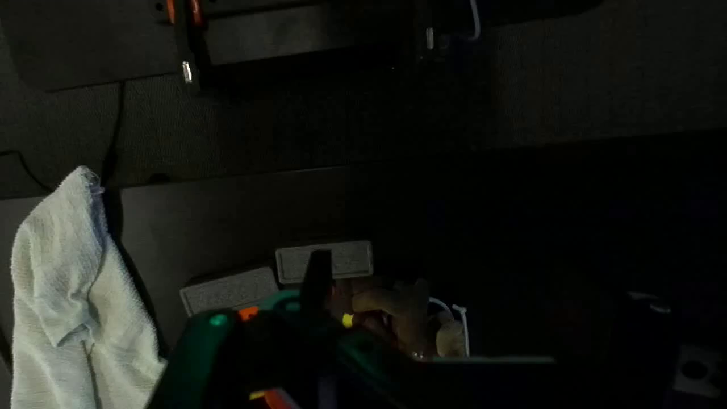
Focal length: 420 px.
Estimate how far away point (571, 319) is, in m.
0.61
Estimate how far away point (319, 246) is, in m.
0.54
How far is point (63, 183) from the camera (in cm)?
50.4
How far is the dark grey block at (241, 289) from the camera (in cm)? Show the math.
Actual size ≈ 12.2 cm
Edge pixels: (184, 305), (275, 281)
Size in pixels = √((275 - 184)² + (305 - 281)²) = 94 px
Depth = focal length · actual size / size in pixels = 420 · 12.2 / 94 = 54.5 cm
